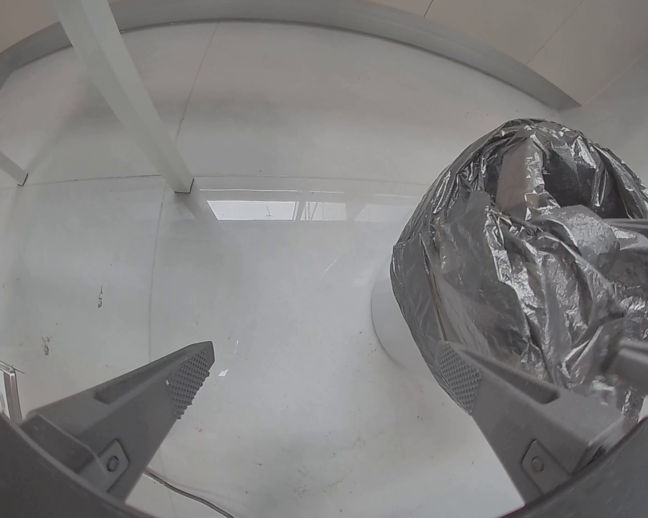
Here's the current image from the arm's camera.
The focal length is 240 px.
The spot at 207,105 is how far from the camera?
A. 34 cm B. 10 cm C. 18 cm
A.
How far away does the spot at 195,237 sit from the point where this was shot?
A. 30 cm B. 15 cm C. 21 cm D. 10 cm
A.
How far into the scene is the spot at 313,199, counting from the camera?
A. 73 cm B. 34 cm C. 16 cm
B.
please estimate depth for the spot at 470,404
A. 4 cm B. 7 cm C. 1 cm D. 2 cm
B.
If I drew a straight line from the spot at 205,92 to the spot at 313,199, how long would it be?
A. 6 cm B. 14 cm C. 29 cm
C.
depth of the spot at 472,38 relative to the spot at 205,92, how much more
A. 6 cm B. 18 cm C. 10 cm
A.
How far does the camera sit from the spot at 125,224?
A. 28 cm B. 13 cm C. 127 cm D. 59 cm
A.
